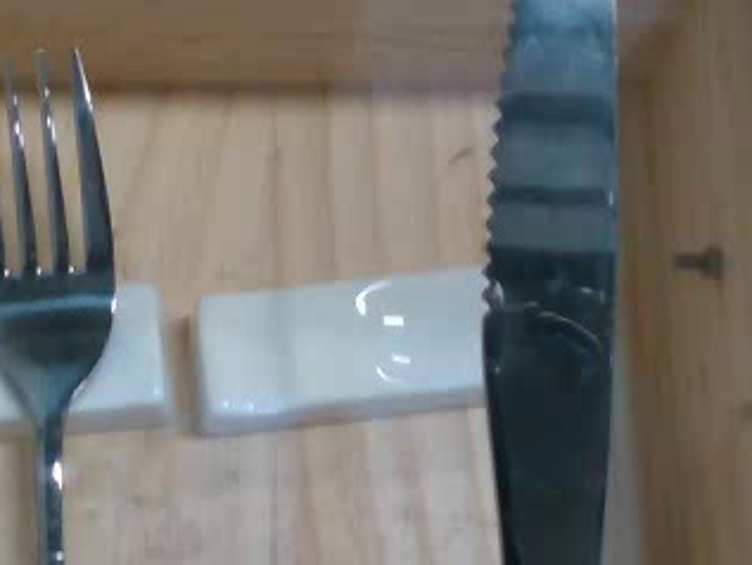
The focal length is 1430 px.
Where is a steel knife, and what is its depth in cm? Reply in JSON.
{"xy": [553, 316], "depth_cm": 16.7}
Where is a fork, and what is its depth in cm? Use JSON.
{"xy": [39, 316], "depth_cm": 34.2}
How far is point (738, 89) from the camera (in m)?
0.313
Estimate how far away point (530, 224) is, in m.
0.167
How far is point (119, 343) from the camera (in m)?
0.346
